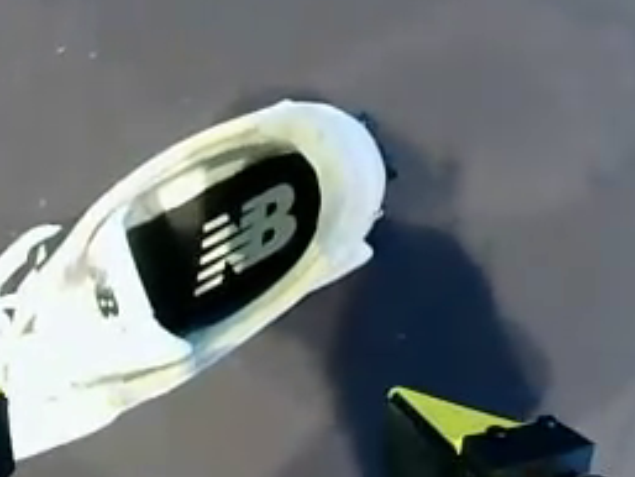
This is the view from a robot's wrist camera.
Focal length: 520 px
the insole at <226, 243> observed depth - 23.4 centimetres
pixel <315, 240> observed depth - 17.8 centimetres
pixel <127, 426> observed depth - 27.4 centimetres
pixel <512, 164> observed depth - 27.6 centimetres
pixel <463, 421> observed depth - 9.3 centimetres
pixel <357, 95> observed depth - 27.0 centimetres
